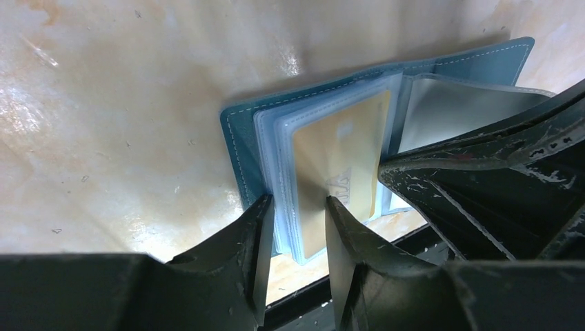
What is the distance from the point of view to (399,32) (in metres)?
0.128

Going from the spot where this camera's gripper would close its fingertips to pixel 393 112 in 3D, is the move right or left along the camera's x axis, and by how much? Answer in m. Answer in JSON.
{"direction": "right", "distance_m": 0.046}

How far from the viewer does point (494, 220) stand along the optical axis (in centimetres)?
11.4

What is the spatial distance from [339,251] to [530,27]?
164 millimetres

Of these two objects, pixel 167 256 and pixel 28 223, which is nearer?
pixel 28 223

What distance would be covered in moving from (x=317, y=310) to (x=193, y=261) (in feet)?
0.687

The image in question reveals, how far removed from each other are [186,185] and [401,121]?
0.107 metres

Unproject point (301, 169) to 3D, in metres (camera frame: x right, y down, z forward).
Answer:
(0.002, 0.002, 0.130)

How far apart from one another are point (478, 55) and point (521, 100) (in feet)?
0.098

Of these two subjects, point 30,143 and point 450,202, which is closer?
point 30,143

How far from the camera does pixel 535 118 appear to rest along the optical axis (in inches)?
3.92

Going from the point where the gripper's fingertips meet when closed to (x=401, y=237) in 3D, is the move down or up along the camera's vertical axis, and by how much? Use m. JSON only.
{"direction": "down", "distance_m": 0.040}

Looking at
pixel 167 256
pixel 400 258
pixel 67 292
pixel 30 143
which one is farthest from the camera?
pixel 167 256

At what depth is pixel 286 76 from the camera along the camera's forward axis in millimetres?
120

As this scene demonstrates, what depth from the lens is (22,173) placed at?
10.3cm

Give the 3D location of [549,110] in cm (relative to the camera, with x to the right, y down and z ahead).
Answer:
(8.2, -1.8, 9.6)

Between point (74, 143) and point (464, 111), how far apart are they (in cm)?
16.3

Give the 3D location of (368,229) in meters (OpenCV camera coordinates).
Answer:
(0.023, 0.021, 0.099)

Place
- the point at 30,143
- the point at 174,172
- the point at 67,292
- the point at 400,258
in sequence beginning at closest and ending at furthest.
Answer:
1. the point at 67,292
2. the point at 400,258
3. the point at 30,143
4. the point at 174,172

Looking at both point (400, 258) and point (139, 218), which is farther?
point (139, 218)

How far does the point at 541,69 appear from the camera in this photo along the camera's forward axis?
18.1 centimetres

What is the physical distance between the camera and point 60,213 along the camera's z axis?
117 millimetres

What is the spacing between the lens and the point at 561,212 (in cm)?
9.2

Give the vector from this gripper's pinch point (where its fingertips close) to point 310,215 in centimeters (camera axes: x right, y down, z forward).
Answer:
(0.7, 0.6, 0.2)

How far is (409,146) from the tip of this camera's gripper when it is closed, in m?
0.068

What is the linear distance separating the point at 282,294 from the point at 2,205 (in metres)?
0.165

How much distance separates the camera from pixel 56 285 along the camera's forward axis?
0.103 ft
